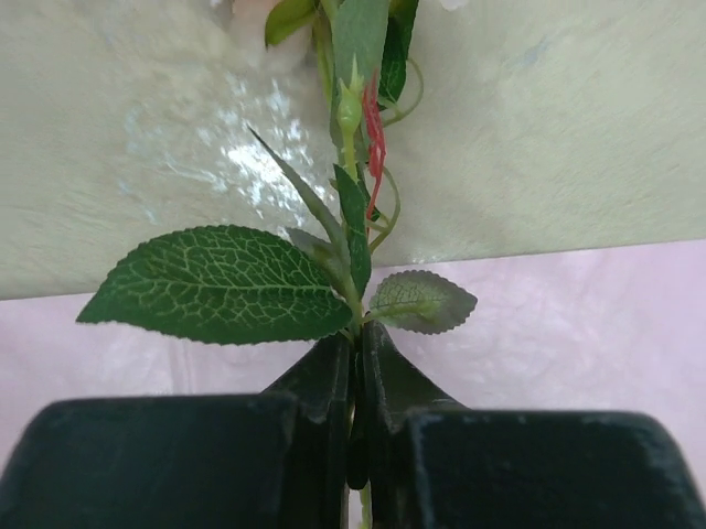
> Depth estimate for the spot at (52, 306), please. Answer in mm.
About 186 millimeters.
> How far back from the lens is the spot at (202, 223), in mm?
About 185 millimeters.
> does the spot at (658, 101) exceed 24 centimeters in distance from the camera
No.
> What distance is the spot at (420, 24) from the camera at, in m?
About 0.181 meters.
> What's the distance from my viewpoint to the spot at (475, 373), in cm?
About 18.1 centimeters.
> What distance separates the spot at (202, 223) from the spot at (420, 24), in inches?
About 4.9 inches.
